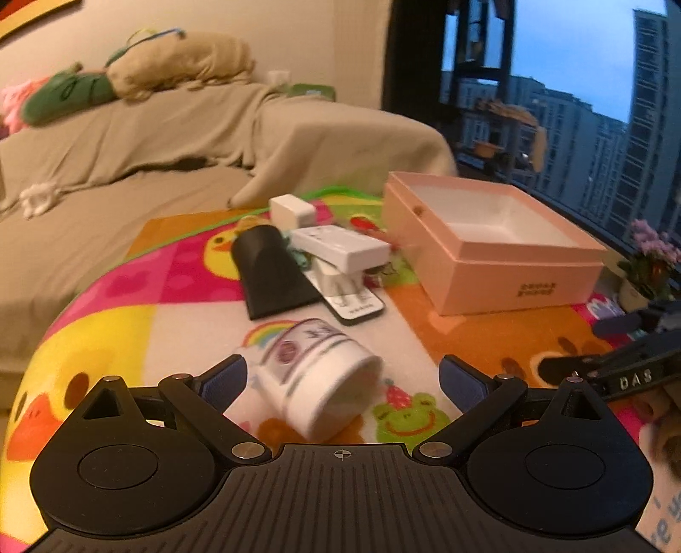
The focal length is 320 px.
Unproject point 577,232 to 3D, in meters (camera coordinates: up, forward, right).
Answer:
(0.055, 0.289, 0.274)

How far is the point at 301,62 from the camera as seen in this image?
3.372 ft

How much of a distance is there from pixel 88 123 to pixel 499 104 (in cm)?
238.9

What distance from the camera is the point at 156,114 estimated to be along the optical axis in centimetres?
77.0

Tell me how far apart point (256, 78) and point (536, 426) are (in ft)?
4.244

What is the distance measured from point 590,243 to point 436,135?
300 millimetres

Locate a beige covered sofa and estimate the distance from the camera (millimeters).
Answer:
[170, 140], 819 millimeters

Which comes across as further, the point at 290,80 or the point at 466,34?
the point at 466,34

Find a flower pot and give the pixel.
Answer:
(651, 267)

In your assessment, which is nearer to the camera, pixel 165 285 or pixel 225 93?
pixel 165 285

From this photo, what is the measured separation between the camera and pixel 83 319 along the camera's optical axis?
0.204 metres

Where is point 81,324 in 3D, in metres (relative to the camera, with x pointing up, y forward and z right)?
(-0.037, 0.199, -0.216)

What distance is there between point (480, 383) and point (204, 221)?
0.384 meters

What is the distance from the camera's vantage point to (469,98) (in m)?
2.507

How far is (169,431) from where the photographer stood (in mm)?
60

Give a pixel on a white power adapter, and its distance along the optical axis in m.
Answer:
(340, 250), 0.234 m

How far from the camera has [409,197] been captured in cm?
31.6

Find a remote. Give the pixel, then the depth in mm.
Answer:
[353, 304], 245 mm

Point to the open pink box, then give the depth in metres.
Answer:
(510,281), 0.233 metres

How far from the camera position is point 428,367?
203 millimetres

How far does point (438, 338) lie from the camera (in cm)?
22.8

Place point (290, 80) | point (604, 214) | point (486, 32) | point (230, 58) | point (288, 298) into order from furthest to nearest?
point (486, 32), point (604, 214), point (290, 80), point (230, 58), point (288, 298)

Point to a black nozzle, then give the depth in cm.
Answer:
[272,272], 23.9 cm
